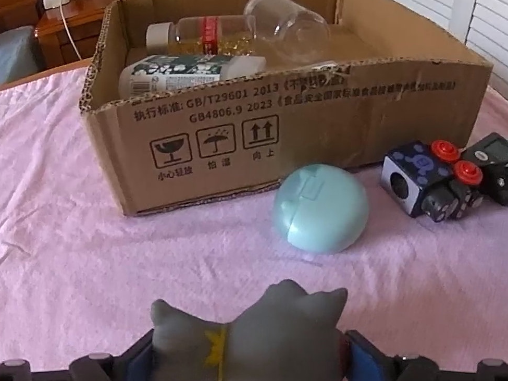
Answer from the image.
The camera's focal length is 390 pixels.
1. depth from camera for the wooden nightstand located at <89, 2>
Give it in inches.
29.9 in
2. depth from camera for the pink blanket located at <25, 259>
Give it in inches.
8.1 in
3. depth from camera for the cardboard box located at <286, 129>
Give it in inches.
8.1 in
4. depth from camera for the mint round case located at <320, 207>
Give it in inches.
7.8 in
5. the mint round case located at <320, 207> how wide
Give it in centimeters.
5.1 cm
